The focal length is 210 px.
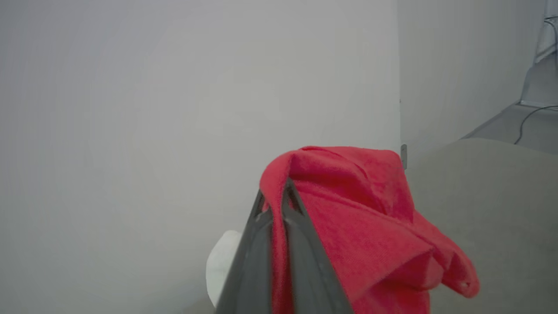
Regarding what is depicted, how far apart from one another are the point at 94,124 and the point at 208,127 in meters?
0.191

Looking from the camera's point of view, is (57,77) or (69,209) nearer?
(57,77)

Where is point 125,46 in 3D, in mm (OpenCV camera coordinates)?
(-252, -173, 345)

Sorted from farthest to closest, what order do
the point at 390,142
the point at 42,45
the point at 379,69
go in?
1. the point at 390,142
2. the point at 379,69
3. the point at 42,45

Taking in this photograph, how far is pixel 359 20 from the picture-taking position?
483mm

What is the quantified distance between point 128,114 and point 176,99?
0.086 metres

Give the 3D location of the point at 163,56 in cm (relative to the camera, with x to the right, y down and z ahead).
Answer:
(-19.9, -16.6, 36.9)

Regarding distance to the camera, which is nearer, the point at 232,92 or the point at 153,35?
the point at 153,35

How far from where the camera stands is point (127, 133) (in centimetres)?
38.4

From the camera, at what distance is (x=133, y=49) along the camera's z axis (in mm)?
350

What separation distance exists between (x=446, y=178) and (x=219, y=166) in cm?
55.0

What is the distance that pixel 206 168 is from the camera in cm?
46.2

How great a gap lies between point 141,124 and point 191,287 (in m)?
0.441

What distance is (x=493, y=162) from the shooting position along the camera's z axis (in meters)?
0.521

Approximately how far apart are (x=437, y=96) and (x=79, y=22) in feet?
2.969

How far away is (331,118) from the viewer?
0.546 m

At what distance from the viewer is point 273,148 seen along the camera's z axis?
50.8 centimetres

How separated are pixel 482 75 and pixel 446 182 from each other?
1.760 ft

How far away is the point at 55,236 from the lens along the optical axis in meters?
0.395

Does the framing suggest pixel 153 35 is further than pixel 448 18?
No

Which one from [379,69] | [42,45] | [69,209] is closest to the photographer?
[42,45]

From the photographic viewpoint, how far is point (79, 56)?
32.6 centimetres

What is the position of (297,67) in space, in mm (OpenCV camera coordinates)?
(42, -181, 465)
